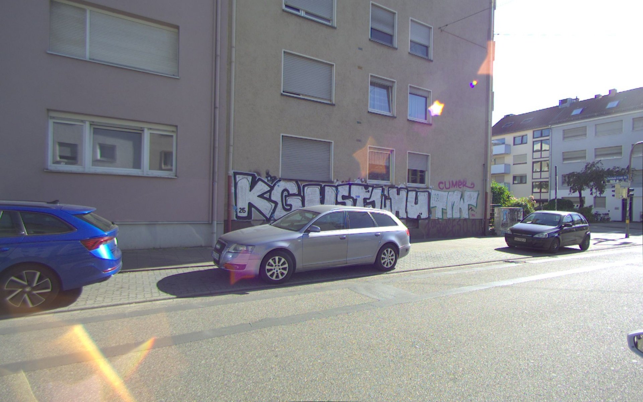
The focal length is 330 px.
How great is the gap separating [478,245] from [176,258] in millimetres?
10197

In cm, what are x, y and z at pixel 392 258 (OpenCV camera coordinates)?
(164, 125, 785)

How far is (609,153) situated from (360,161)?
137ft

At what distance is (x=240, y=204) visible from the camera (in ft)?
34.4

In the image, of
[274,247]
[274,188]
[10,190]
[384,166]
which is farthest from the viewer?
[384,166]

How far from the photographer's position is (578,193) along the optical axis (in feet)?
136

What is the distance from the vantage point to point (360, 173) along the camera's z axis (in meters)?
12.9

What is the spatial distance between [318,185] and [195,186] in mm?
4218

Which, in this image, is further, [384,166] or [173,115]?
[384,166]

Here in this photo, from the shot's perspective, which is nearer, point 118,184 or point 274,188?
point 118,184

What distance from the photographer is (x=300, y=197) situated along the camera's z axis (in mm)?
11601

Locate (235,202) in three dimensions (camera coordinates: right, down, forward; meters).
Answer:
(-2.78, -0.04, 10.41)

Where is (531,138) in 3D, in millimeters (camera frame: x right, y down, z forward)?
(29245, -8841, 46424)

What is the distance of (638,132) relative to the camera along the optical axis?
3640 cm

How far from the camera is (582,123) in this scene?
41097 mm

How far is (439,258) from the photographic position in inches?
369

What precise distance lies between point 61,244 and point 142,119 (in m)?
5.34

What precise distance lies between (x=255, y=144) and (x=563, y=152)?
46.8m

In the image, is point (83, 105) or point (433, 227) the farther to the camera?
point (433, 227)

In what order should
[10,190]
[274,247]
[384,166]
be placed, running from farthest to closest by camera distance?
1. [384,166]
2. [10,190]
3. [274,247]

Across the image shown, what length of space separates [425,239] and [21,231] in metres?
12.1

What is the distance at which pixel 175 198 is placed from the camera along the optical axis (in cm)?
947

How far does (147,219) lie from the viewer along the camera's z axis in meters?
9.14
